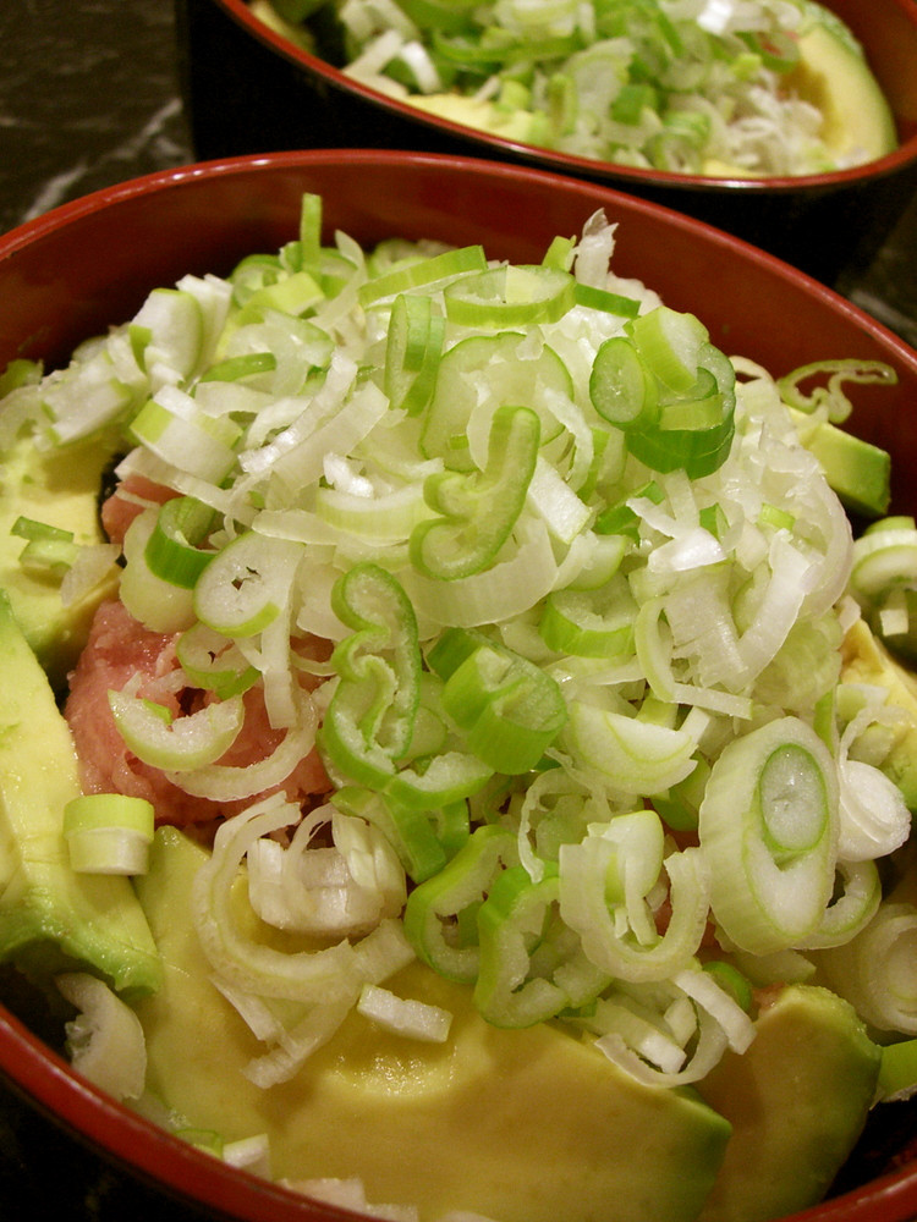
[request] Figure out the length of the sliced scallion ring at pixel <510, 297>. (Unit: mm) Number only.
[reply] 17
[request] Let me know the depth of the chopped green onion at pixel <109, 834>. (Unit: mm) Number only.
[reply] 194
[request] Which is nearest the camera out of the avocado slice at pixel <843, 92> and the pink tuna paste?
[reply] pink tuna paste
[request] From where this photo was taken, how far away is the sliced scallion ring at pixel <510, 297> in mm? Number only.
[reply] 223
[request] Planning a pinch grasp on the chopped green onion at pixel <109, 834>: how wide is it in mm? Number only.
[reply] 10
